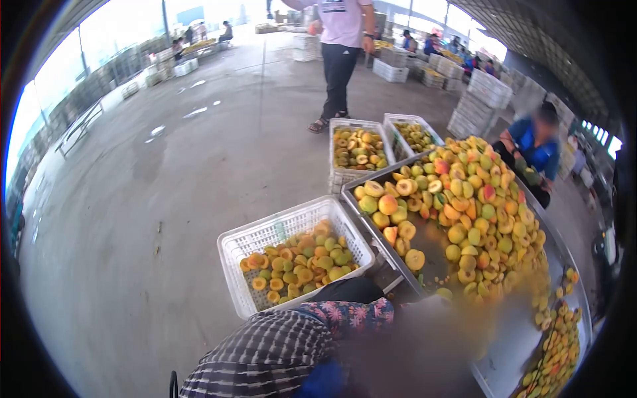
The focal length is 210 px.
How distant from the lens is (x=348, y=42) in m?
1.134

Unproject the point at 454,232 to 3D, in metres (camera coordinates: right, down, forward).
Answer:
(0.475, 0.128, 0.588)

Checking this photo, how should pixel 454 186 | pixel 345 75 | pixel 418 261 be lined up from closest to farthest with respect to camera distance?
pixel 418 261 → pixel 454 186 → pixel 345 75

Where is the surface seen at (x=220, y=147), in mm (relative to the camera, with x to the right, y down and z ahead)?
(-788, -388, 1486)

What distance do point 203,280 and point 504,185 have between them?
1.430 meters

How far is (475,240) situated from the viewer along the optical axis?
0.512 meters

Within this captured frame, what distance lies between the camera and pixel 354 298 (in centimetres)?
52.5

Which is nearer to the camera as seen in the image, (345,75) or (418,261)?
(418,261)

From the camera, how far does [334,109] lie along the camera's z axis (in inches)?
63.94

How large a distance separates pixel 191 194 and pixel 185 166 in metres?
0.303

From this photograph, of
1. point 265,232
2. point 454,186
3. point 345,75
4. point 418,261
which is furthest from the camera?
point 345,75

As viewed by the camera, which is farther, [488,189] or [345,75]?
[345,75]

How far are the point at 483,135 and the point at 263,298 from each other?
270.5 cm

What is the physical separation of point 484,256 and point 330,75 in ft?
4.774

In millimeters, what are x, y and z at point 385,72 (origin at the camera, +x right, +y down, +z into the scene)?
(1068, -1950, 2685)

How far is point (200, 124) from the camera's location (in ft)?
5.988

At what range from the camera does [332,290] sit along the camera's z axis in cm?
54.5

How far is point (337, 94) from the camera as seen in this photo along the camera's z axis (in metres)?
1.480

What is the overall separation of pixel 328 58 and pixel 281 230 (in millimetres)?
1255

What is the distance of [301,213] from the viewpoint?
2.859ft

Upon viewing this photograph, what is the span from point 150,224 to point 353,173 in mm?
1310

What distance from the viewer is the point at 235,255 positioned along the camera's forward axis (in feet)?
2.790
